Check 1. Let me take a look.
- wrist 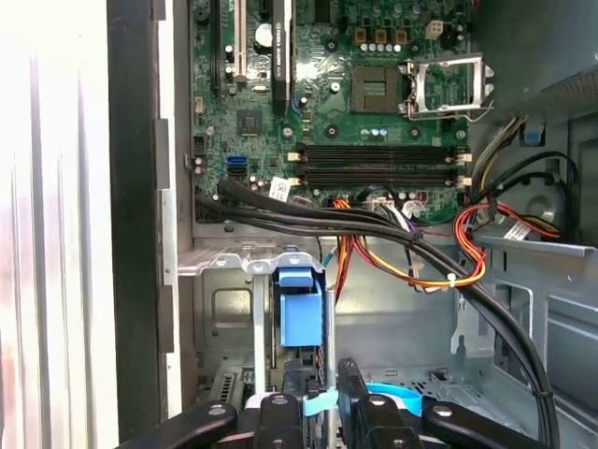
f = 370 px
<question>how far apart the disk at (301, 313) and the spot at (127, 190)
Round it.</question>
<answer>around 10 cm</answer>
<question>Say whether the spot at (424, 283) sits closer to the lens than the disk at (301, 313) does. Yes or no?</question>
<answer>no</answer>
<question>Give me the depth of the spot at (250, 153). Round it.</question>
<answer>around 32 cm</answer>
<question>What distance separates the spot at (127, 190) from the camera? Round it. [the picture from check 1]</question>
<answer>around 16 cm</answer>
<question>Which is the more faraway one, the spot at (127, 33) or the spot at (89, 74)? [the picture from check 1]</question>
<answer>the spot at (89, 74)</answer>
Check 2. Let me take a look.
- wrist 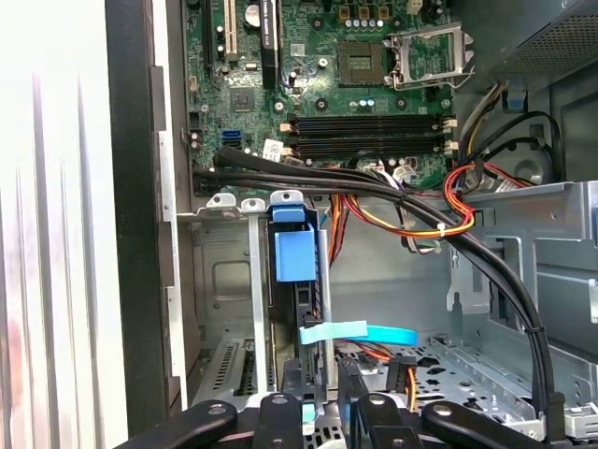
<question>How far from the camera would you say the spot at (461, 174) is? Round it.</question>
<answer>around 33 cm</answer>
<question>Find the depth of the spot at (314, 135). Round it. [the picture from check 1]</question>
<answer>around 32 cm</answer>
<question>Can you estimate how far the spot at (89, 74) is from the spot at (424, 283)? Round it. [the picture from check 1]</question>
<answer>around 33 cm</answer>
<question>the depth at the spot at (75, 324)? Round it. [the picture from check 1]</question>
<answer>around 33 cm</answer>
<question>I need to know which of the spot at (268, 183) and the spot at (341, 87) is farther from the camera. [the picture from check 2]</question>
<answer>the spot at (341, 87)</answer>
